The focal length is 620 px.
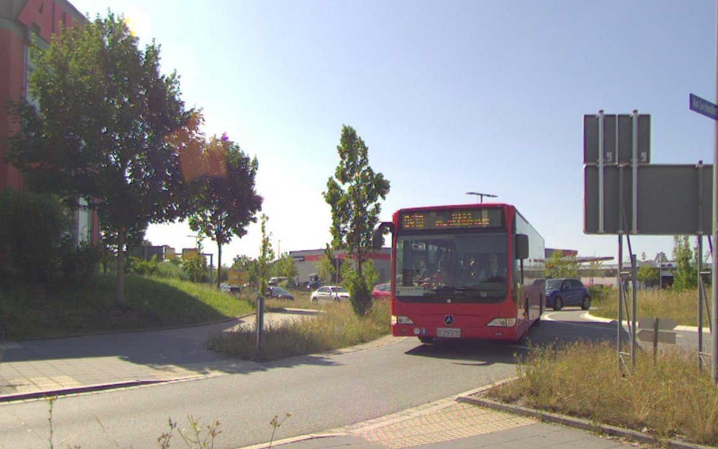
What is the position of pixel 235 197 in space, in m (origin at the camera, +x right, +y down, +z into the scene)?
(-5.99, -1.26, 29.82)

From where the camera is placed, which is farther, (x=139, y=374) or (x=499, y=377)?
(x=139, y=374)

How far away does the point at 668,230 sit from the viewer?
27.9ft

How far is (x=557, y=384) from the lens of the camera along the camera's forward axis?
23.8 ft

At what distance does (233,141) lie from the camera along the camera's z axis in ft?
102

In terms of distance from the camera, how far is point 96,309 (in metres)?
16.3

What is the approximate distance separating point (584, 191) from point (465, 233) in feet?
14.4

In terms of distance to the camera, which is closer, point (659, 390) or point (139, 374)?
point (659, 390)

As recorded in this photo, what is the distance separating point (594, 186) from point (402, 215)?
204 inches

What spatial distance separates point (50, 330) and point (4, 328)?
0.98m

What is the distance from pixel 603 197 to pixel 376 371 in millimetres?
4094

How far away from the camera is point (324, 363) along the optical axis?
10376 millimetres

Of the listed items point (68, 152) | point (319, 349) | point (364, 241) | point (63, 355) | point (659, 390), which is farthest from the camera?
point (364, 241)

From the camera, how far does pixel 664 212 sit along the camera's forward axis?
338 inches

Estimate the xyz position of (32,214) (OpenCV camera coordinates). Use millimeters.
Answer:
(-10143, -337, 18508)

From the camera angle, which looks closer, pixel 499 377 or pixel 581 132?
pixel 499 377

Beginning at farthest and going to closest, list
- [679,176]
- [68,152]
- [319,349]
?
[68,152], [319,349], [679,176]

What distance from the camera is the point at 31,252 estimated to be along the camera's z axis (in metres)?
18.4

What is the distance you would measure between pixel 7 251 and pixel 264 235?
83.0 feet

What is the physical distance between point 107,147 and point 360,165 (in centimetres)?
783

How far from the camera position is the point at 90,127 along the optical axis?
16.3m

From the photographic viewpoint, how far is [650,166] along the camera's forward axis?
8674 mm

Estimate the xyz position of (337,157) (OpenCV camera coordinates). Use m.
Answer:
(-0.72, -2.04, 20.01)
